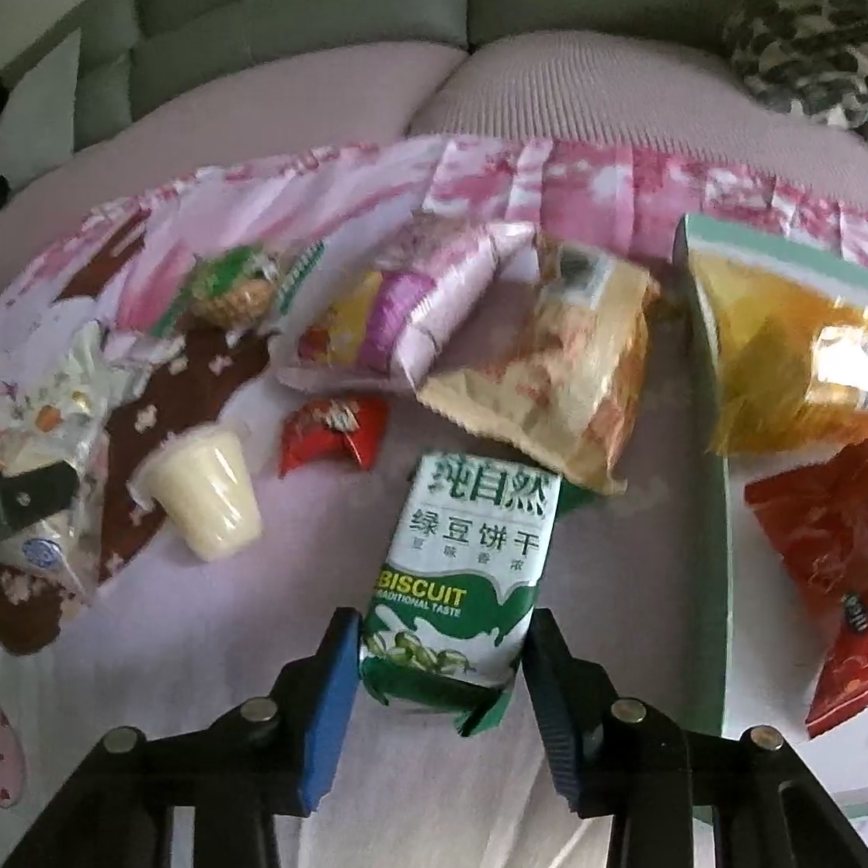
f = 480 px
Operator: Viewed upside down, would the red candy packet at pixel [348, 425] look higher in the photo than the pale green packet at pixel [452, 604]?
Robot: no
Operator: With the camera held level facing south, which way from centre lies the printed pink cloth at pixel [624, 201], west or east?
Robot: west
